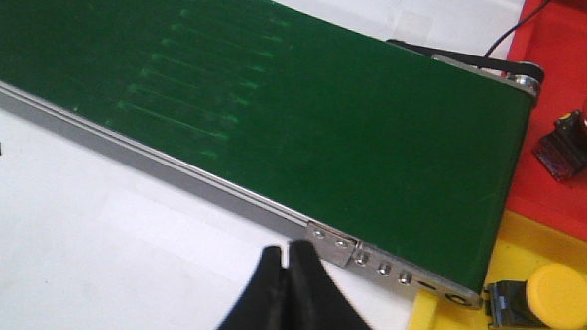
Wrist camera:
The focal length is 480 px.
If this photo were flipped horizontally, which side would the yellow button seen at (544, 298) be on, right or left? left
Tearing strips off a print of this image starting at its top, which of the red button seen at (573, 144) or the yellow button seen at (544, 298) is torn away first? the red button
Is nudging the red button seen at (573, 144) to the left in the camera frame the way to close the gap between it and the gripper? yes
